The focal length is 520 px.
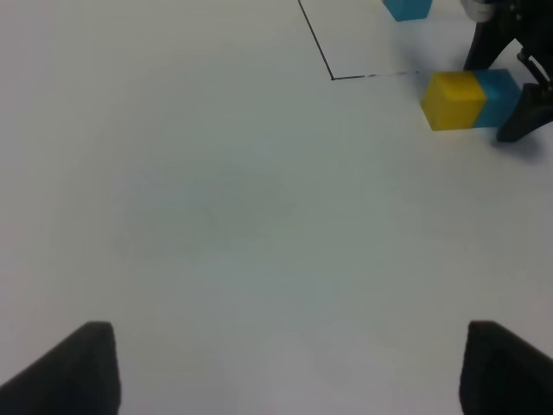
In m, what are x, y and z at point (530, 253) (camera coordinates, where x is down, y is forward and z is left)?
(0.039, 0.425, -0.204)

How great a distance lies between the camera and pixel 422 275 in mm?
406

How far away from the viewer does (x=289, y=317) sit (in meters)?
0.379

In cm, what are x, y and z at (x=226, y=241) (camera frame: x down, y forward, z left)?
(2.9, 41.2, 3.8)

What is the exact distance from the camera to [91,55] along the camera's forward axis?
53.0cm

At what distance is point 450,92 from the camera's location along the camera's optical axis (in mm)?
484

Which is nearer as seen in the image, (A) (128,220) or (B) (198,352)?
(B) (198,352)

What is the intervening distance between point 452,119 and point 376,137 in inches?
2.90

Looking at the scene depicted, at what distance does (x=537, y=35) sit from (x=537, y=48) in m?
0.011

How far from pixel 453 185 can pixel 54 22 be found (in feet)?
1.430

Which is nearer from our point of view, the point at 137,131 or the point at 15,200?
the point at 15,200

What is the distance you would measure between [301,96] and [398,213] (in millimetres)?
157

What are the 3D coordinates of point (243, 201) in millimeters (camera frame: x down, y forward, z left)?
(-3, 436, 27)

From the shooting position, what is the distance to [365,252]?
0.415m

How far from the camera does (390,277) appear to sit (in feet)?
1.322

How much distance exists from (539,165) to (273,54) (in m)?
0.280

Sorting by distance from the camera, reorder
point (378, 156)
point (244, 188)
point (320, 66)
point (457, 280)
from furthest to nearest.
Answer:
point (320, 66), point (378, 156), point (244, 188), point (457, 280)

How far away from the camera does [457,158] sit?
48.3 centimetres

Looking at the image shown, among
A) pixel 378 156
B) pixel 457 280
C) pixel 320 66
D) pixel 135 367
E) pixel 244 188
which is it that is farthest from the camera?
pixel 320 66

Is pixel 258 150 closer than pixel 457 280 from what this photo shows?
No

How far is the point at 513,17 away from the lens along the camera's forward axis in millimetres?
430

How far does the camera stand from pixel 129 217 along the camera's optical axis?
420 mm

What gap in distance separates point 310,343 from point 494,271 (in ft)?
0.523
